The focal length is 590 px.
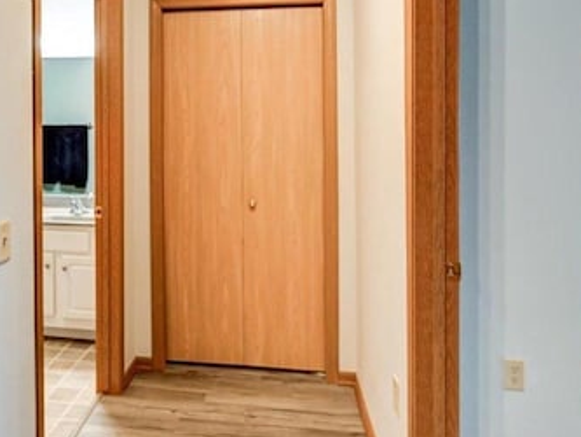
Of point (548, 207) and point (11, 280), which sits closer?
point (11, 280)

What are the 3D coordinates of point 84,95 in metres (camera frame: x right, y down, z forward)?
(-1.57, -0.94, 4.37)

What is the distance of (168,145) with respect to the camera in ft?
11.1

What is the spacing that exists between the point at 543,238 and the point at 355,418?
1.22 meters

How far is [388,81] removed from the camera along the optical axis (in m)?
2.17

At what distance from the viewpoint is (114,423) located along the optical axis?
8.75 ft

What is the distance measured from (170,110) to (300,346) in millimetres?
1549

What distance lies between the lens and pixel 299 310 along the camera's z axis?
3.46 m

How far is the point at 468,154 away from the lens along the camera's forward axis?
7.53ft

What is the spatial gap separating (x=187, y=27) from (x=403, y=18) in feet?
5.94

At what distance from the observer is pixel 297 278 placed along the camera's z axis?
3441mm

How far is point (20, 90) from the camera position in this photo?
66.7 inches

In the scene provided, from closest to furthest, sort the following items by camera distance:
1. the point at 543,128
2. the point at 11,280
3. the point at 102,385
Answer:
the point at 11,280, the point at 543,128, the point at 102,385

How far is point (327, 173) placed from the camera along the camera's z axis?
3.34 m

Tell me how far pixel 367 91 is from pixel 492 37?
599 millimetres

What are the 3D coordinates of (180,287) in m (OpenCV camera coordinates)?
(-0.65, 0.41, 3.43)

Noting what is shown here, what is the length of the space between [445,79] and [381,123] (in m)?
0.60

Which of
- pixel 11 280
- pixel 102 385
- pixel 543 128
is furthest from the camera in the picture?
pixel 102 385

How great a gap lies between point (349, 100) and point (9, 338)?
7.41 ft

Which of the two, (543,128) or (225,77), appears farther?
(225,77)

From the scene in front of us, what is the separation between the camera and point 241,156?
3.40 m

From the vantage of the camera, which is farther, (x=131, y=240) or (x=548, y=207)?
(x=131, y=240)

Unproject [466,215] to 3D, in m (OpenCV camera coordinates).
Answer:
(0.62, -0.01, 2.30)
